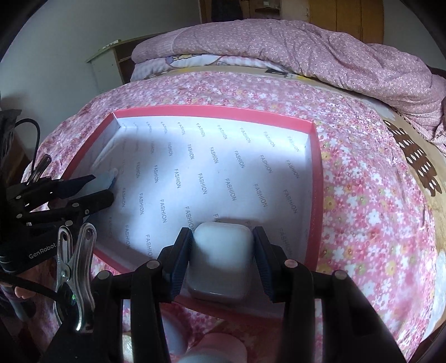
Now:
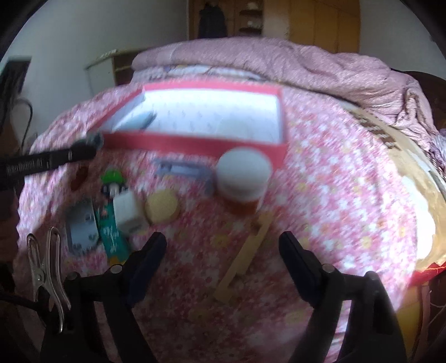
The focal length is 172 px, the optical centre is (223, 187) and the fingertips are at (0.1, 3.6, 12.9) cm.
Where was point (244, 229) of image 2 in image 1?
out of view
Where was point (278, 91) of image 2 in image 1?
[311, 127]
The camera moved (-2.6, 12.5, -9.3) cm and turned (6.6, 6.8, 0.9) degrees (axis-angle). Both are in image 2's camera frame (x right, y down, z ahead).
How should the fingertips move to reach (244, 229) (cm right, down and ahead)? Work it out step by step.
Same point in image 1: out of view, so can't triangulate
Depth ≈ 13.8 cm
Right of the camera = (x − centre x) × depth / focal length = (244 − 223) × 13.8 / 172 = 1.7 cm
Down from the camera = (y − centre y) × depth / focal length = (229 − 187) × 13.8 / 172 = 3.4 cm
From the fingertips = (right, down, depth) − fingertips = (1.7, 3.4, 13.8) − (0.1, 3.6, 12.9) = (1.6, -0.2, 0.9) cm
Would closing now pinch that exact spot? maybe
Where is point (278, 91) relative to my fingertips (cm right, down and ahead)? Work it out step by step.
Same point in image 1: (311, 127)
Lens distortion: too large to triangulate
Depth ≈ 25.6 cm
Right of the camera ≈ 9.7 cm
Down from the camera ≈ -16.8 cm
From the fingertips = (right, down, depth) − fingertips = (9.7, -16.8, 25.6) − (0.1, 3.6, 12.9) = (9.6, -20.4, 12.7) cm
Would closing now pinch that exact spot? no
